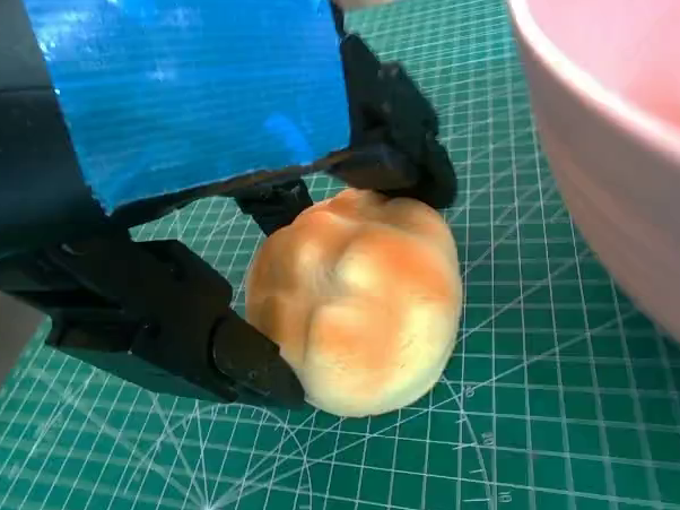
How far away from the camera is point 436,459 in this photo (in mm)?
130

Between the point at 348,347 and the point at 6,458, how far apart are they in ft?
0.532

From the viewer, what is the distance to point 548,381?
0.135 meters

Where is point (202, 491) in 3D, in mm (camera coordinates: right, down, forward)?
(-45, 78, 145)

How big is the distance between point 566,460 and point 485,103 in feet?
0.574

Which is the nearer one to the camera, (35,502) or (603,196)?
(603,196)

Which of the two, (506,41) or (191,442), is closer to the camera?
(191,442)

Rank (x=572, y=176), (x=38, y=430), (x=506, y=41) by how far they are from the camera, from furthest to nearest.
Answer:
(x=506, y=41), (x=38, y=430), (x=572, y=176)

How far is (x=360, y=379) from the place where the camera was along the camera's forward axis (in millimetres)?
113

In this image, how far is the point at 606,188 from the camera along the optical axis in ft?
0.247

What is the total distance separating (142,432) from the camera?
16.5 cm

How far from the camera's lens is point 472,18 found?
11.42 inches

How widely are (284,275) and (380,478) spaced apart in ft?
0.225

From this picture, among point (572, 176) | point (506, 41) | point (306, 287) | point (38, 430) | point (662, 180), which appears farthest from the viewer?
point (506, 41)

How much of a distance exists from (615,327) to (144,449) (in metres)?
0.168

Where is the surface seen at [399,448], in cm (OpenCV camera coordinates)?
(1.8, 6.0, 13.5)

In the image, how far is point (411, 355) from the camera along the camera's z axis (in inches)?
4.55

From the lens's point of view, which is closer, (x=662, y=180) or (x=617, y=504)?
(x=662, y=180)

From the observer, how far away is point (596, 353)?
0.136 metres

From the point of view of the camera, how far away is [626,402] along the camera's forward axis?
4.91 inches

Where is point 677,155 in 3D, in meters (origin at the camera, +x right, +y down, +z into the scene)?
(0.043, -0.013, 0.055)

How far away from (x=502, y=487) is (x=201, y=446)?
0.329 feet

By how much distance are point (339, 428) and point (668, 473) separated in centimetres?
9.1
